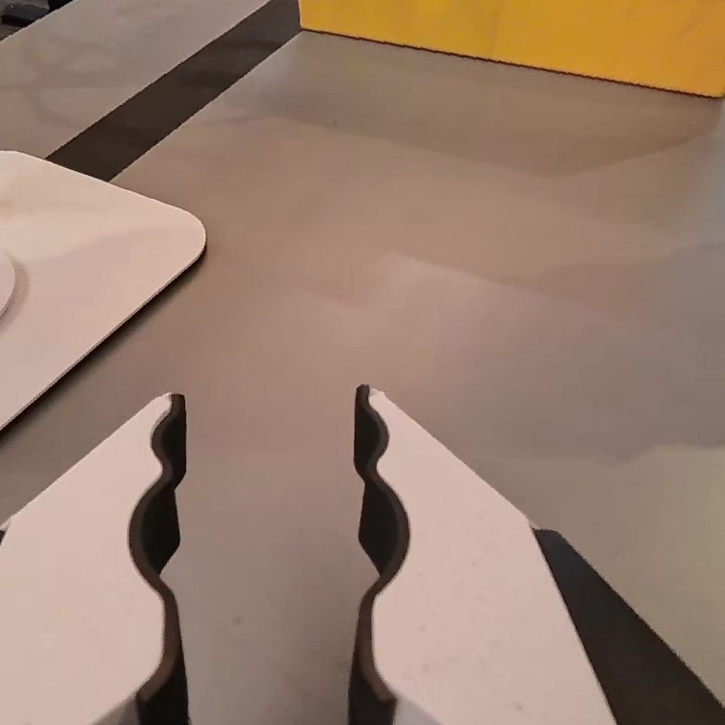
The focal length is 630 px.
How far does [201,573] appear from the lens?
0.183m

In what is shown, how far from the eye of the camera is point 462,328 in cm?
27.1

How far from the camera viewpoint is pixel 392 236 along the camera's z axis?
313 millimetres

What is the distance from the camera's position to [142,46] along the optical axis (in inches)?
17.98

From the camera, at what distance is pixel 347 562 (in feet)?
0.627

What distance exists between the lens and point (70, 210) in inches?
12.16

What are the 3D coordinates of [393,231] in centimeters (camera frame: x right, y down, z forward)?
(1.0, -5.7, 31.6)

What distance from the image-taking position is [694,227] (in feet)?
1.082

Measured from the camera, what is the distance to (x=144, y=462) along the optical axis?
0.102m

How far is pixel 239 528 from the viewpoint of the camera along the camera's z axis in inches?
7.70

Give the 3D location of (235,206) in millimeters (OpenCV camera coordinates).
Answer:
(-67, -74, 325)

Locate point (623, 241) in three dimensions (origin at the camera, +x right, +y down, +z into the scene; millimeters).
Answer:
(112, -49, 318)
